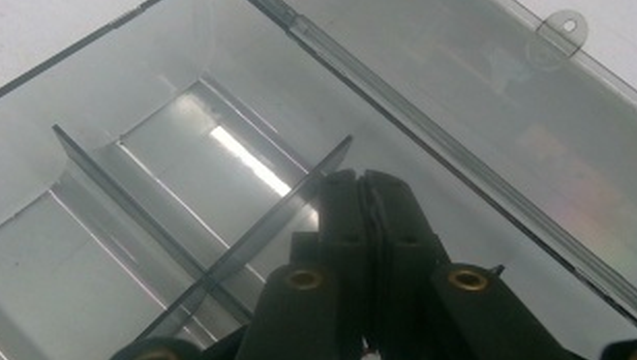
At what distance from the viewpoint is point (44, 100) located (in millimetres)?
116

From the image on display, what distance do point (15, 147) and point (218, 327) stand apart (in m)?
0.073

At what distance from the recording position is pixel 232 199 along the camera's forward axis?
148 millimetres

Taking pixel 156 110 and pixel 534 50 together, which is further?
pixel 534 50

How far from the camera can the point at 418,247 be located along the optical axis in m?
0.078

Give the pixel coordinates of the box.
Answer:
(42,205)

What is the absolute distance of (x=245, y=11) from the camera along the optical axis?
14.8cm

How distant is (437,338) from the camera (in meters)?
0.067

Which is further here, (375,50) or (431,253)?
(375,50)

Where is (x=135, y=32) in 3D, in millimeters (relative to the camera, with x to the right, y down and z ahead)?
(-50, -40, 125)

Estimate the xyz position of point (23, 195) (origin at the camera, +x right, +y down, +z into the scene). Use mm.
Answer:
(-87, 5, 133)

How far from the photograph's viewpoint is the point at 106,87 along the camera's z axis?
0.427 ft

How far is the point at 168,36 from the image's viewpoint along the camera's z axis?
136 millimetres

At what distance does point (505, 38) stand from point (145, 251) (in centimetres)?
17.4

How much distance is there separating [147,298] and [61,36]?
0.103 m

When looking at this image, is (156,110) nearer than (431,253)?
No

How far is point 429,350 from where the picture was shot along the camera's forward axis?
0.073m
